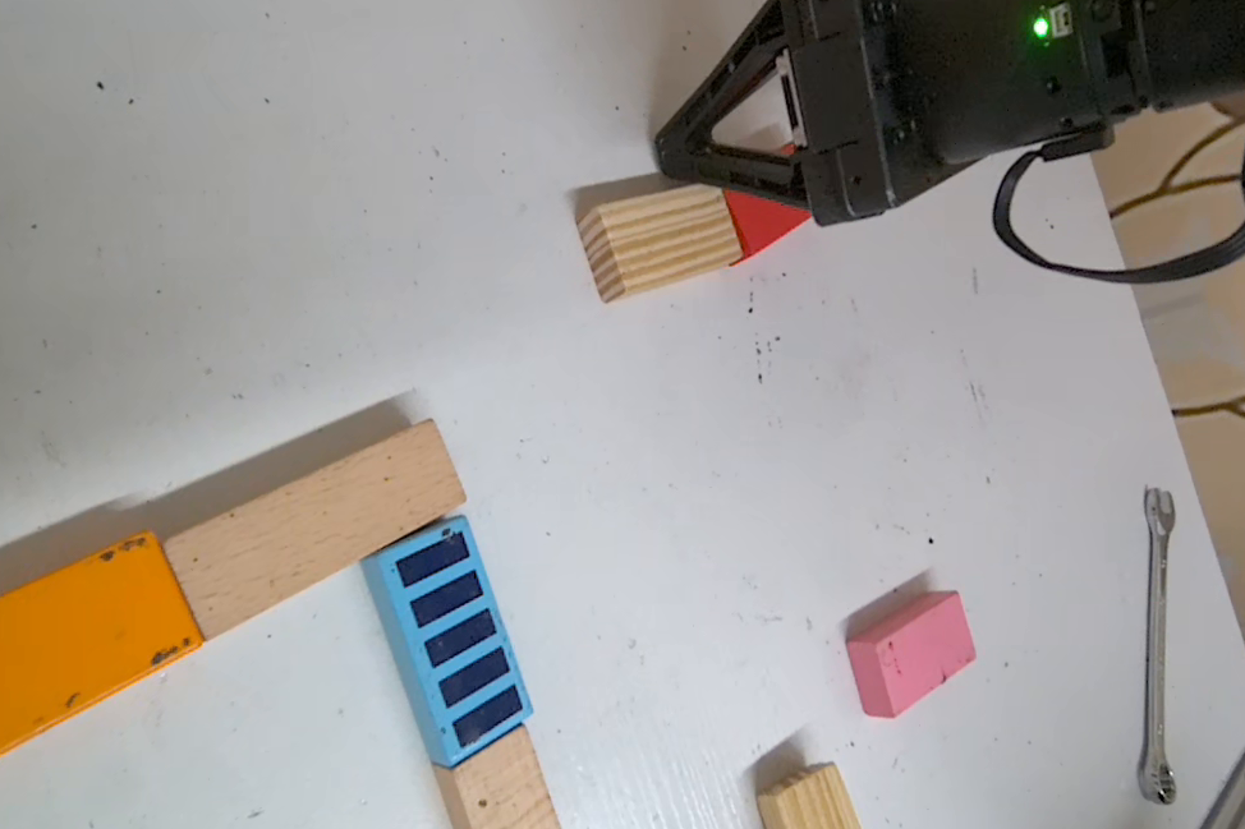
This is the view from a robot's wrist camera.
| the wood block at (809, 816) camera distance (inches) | 11.5 |
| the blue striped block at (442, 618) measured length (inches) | 2.3 |
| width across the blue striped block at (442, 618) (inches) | 1.2 |
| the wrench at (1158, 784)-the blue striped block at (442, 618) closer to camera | blue striped block |
